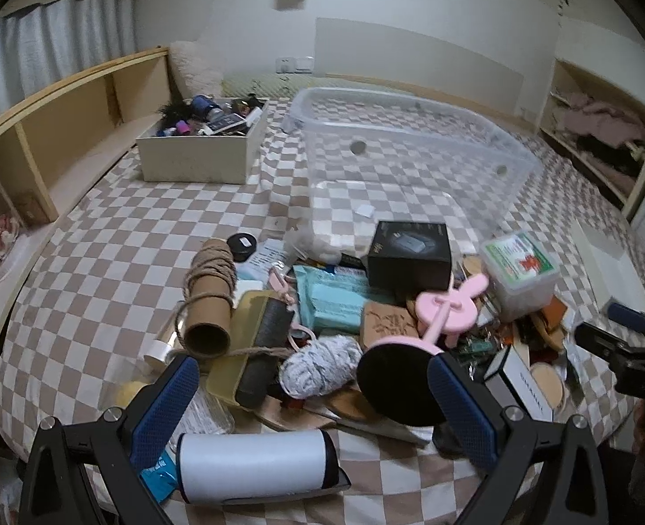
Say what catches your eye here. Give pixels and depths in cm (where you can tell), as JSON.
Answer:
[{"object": "wooden shelf", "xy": [70, 119]}, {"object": "clear plastic container", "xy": [407, 150]}, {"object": "white cylinder", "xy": [255, 466], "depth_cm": 15.3}, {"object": "pink rabbit-eared stand", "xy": [441, 313], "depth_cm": 24.5}, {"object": "green-and-red label", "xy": [518, 271], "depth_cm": 26.9}, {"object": "bed", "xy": [145, 222], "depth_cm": 41.5}]

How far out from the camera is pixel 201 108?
486 mm

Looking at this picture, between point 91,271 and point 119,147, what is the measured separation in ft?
1.69

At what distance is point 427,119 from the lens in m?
0.47

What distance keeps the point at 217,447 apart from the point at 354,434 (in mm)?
133

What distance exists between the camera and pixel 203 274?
0.26m

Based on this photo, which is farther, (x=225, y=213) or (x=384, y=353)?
(x=225, y=213)

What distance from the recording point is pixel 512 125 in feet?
3.66

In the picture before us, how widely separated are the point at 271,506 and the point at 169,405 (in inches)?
7.43

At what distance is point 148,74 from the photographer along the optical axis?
2.217 ft

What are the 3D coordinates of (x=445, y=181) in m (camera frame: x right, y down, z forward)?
(0.166, -0.110, 0.329)

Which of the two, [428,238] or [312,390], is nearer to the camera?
[312,390]

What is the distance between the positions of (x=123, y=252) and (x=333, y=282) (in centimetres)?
33.9

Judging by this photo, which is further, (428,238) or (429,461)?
(428,238)

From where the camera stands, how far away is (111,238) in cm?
37.3

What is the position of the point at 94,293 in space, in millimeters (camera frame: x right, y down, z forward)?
(-329, 40, 290)

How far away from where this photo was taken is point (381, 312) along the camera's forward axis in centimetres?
29.2

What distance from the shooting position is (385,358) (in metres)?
0.19
